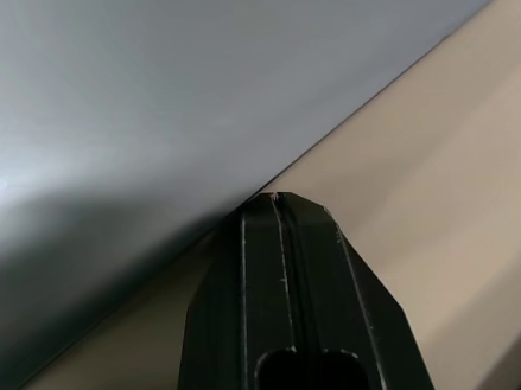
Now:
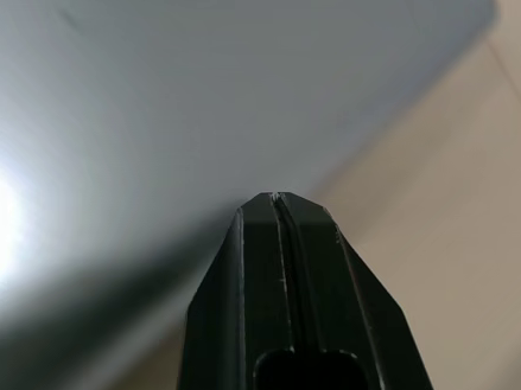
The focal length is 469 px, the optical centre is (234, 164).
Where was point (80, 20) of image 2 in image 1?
out of view
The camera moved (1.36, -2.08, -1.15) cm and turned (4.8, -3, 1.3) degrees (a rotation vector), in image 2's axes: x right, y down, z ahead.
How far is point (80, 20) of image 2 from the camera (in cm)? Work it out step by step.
Same point in image 1: out of view, so can't triangulate
Depth by eye ≈ 9.3 cm
